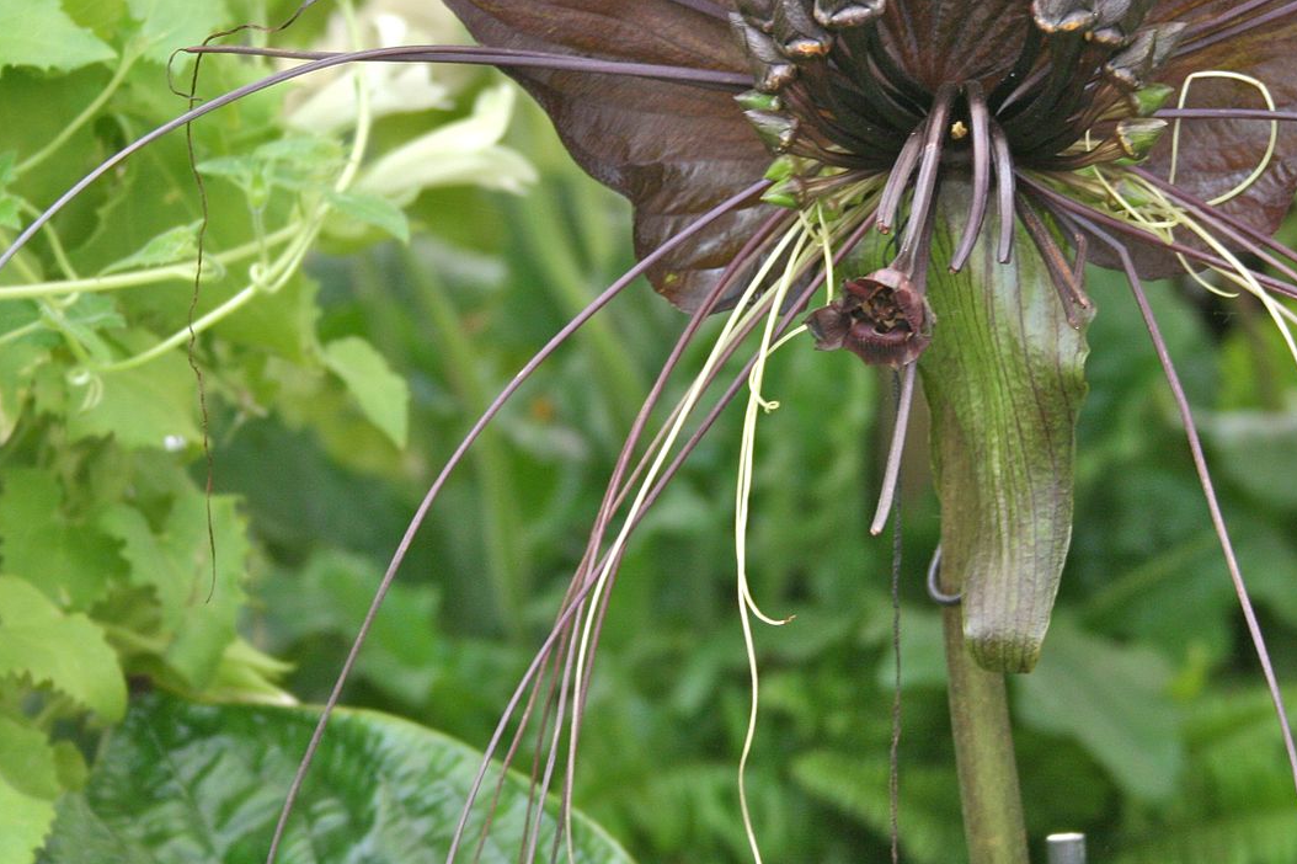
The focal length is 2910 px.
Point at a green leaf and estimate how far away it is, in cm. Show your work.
Position in the image: (1005, 438)
Opposite edges: (953, 198), (1014, 671)
Size in pixels = √((1014 - 953)² + (671 - 198)²) = 477 px
True size ≈ 9.1 cm
Distance from the camera = focal length · true size / size in pixels = 2910 · 9.1 / 477 = 55.5 cm
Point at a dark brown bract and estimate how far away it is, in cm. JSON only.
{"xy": [948, 44], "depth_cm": 55.8}
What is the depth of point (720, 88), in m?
0.57
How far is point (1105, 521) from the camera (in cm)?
100.7
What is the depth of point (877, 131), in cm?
56.4
